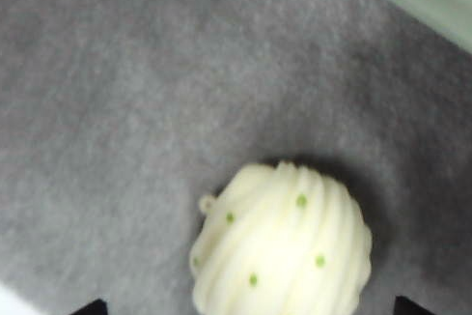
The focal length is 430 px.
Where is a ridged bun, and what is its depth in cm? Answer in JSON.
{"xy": [282, 258], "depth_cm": 12.1}
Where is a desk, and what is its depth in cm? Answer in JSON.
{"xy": [78, 124], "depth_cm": 15.1}
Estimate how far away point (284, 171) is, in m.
0.129
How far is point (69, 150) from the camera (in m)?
0.153
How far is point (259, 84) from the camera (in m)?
0.140
